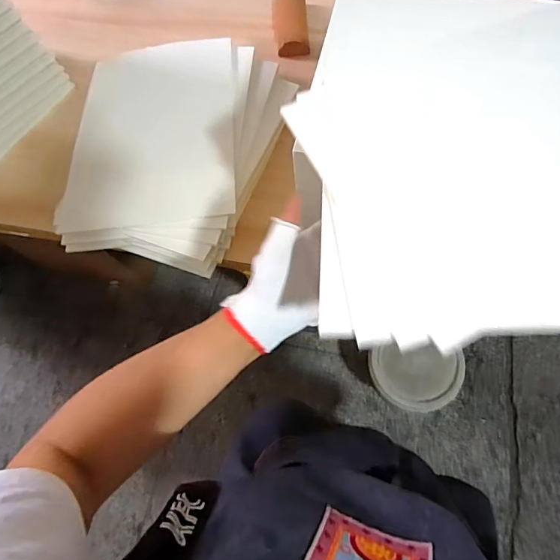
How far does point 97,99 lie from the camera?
77.4 cm

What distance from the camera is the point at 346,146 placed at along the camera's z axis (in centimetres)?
40.4

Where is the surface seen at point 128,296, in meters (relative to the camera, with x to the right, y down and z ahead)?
(-0.527, 0.046, 1.669)

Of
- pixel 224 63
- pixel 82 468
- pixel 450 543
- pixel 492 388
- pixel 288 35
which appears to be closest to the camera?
pixel 450 543

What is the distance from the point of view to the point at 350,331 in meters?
0.322

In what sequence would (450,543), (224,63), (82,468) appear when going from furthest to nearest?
(224,63), (82,468), (450,543)

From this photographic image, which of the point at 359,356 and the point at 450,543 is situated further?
the point at 359,356

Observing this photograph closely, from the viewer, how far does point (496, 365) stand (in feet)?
4.666

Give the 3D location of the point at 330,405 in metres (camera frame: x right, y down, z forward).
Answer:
(0.174, 0.392, 1.478)

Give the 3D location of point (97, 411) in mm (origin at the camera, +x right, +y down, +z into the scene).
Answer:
(-142, 101, 389)

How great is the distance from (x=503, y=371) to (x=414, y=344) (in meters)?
1.322

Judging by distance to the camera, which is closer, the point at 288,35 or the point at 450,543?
the point at 450,543

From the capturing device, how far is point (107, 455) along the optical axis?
1.300 feet

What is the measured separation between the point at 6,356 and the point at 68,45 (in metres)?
1.087

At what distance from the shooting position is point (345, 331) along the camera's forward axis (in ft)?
1.062

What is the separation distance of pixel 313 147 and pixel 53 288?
1448mm

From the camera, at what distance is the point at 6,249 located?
159.0 cm

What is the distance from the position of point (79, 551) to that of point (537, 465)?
1417 millimetres

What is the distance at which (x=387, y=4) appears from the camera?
0.474 m

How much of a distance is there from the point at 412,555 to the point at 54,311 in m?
1.550

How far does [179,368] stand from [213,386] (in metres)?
0.040

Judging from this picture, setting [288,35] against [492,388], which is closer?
[288,35]

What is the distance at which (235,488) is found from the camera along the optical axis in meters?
0.357
